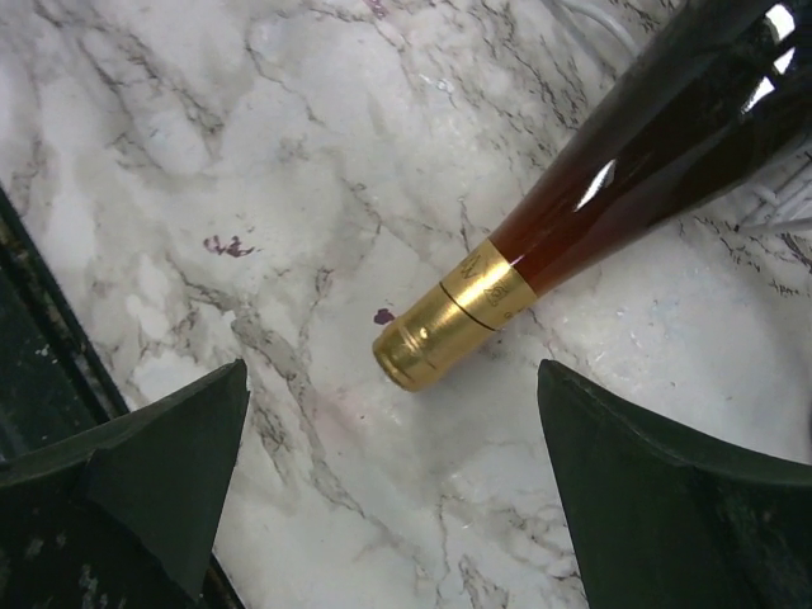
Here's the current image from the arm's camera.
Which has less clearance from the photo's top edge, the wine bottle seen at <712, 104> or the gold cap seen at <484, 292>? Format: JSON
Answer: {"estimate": "the wine bottle"}
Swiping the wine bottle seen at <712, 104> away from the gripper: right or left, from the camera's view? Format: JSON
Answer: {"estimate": "right"}
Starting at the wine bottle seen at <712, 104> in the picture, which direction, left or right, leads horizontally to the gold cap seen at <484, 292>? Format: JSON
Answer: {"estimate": "left"}
